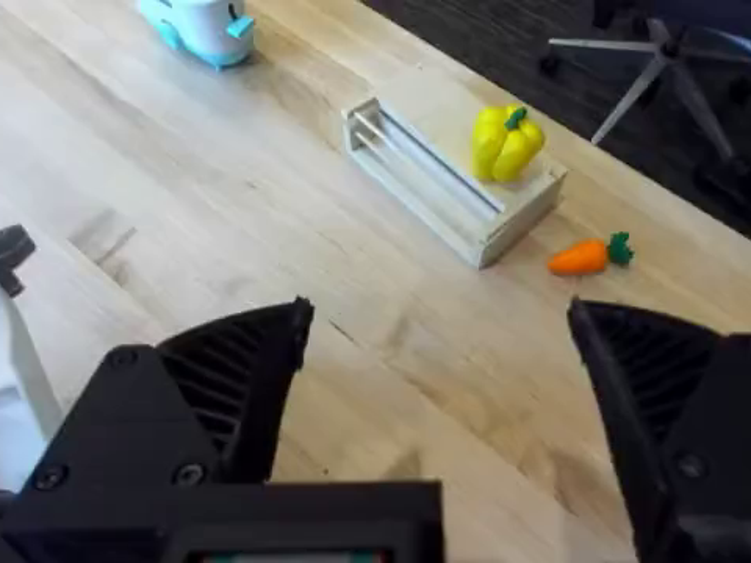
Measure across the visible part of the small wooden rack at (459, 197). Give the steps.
Real span: about 19.4 cm
Opposite edges: (375, 92), (531, 228)
Span in the image = sqrt((531 - 375)^2 + (228 - 92)^2) = 207 px
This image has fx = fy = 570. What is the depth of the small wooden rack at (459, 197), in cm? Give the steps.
Depth = focal length * real span / span in the image = 570 * 19.4 / 207 = 53.4 cm
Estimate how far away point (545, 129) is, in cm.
61.0
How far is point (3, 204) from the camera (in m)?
0.537
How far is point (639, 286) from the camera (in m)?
0.530
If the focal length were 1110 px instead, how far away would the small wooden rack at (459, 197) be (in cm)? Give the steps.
Depth = focal length * real span / span in the image = 1110 * 19.4 / 207 = 104.0 cm
